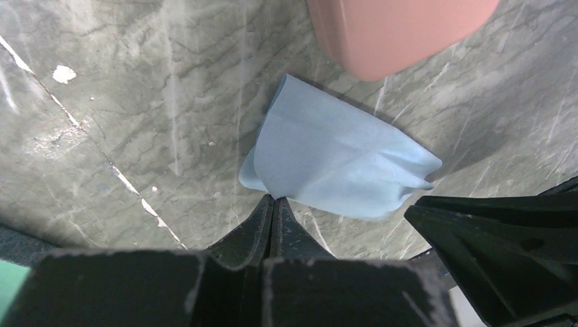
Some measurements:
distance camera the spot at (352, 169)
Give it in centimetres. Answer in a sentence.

The distance from the camera to the spot at (352, 169) is 17.0 centimetres.

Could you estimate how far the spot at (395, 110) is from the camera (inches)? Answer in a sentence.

Measured from the camera, the spot at (395, 110) is 6.6 inches away.

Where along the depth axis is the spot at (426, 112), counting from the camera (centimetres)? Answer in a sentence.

The spot at (426, 112) lies at roughly 17.6 centimetres from the camera.

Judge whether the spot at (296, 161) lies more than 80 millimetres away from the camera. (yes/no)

Yes.

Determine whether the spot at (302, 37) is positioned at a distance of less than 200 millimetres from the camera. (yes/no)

Yes.

